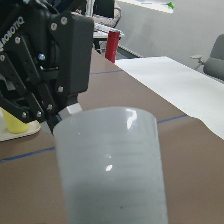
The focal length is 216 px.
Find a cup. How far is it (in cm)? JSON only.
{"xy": [112, 172], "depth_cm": 13.4}
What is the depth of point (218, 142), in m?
0.635
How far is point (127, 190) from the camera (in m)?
0.133
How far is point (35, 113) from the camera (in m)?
0.199
